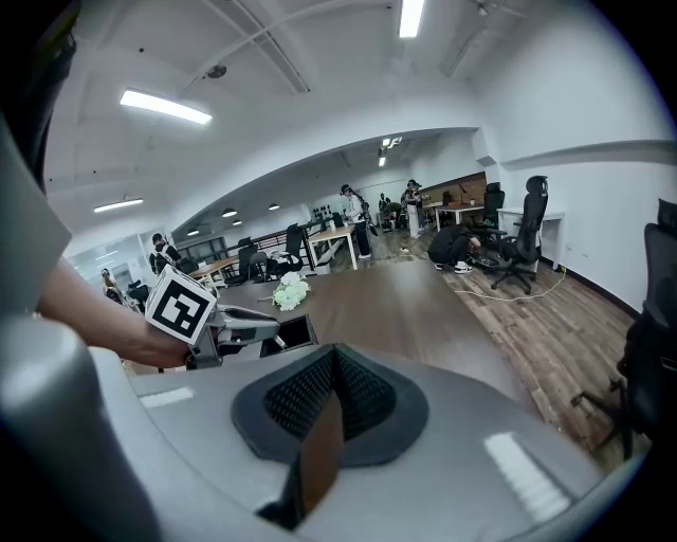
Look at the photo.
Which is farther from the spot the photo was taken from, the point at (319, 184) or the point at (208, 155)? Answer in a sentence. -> In terms of distance to the camera, between the point at (319, 184) and the point at (208, 155) the larger belongs to the point at (319, 184).
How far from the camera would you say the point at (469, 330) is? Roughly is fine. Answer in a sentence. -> In this image, the depth of the point at (469, 330) is roughly 0.3 m.
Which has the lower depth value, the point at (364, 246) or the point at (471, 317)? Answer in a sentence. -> In this photo, of the point at (364, 246) and the point at (471, 317), the one closer to the camera is the point at (471, 317).
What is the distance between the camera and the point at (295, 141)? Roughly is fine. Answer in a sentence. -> The point at (295, 141) sits 2.3 m from the camera.
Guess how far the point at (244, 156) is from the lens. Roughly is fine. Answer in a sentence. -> The z-distance from the camera to the point at (244, 156) is 2.5 m.
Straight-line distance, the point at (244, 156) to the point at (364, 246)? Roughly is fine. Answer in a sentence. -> Going straight from the point at (244, 156) to the point at (364, 246) covers 3.0 m.
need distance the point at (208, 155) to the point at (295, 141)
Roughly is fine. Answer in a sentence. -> From the point at (208, 155) to the point at (295, 141) it is 2.2 m.
